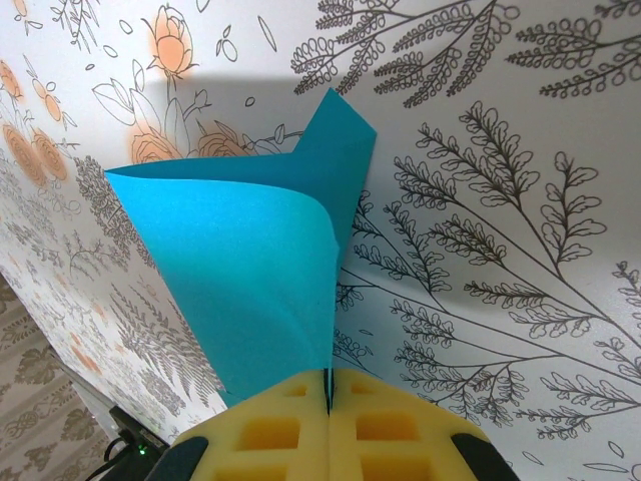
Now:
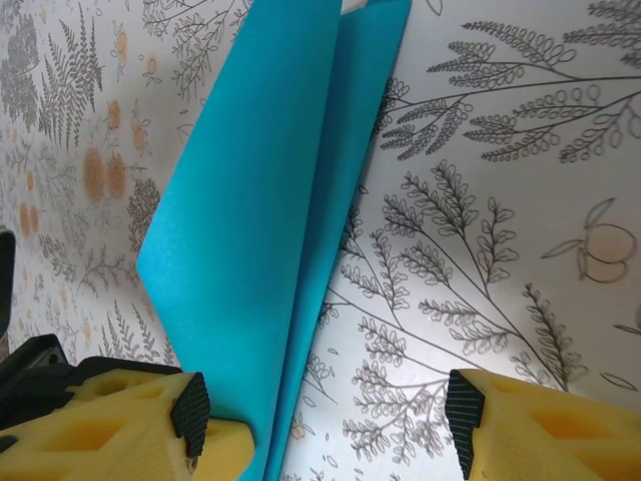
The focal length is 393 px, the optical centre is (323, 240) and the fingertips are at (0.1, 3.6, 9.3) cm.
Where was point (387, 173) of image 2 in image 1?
[391, 128]
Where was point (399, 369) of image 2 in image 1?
[449, 350]
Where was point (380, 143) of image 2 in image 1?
[372, 85]
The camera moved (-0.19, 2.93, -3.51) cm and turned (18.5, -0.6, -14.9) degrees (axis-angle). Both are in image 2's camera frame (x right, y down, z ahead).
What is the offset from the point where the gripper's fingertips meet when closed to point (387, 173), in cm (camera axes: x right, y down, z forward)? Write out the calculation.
In image 1: (391, 128)
Lens distortion: small
Corrected for the turn = (391, 128) rotated by (-18.5, 0.6, 14.9) degrees = (403, 277)
Shift in y = 277 - 173 = 104 px
Pixels from centre = 277 - 240 = 37 px
Depth = (focal length * move down - pixels from centre * move ahead) / shift = (393 * 2.93 - 37 * (-3.51)) / 104 = (1151.49 - (-129.87)) / 104 = 1281.36 / 104 = 12.3 cm
Right of the camera = (x - centre x) * depth / focal length = (387 - 323) * 12.3 / 393 = 2.0 cm
Down from the camera = (y - centre y) * depth / focal length = (173 - 240) * 12.3 / 393 = -2.1 cm
From the fingertips = (right, down, depth) - fingertips = (2.0, -2.1, 12.3) - (0.1, 3.6, 9.3) = (1.9, -5.7, 3.0) cm
Is that point where the fingertips would close? no
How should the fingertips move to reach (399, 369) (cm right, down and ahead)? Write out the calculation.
In image 1: (449, 350)
Lens distortion: small
Corrected for the turn = (449, 350) rotated by (-18.5, 0.6, 14.9) degrees = (420, 543)
Shift in y = 543 - 369 = 174 px
Pixels from centre = 543 - 240 = 303 px
Depth = (focal length * move down - pixels from centre * move ahead) / shift = (393 * 2.93 - 303 * (-3.51)) / 174 = (1151.49 - (-1063.53)) / 174 = 2215.02 / 174 = 12.7 cm
Right of the camera = (x - centre x) * depth / focal length = (399 - 323) * 12.7 / 393 = 2.5 cm
Down from the camera = (y - centre y) * depth / focal length = (369 - 240) * 12.7 / 393 = 4.2 cm
From the fingertips = (right, down, depth) - fingertips = (2.5, 4.2, 12.7) - (0.1, 3.6, 9.3) = (2.4, 0.6, 3.4) cm
Is that point where the fingertips would close? no
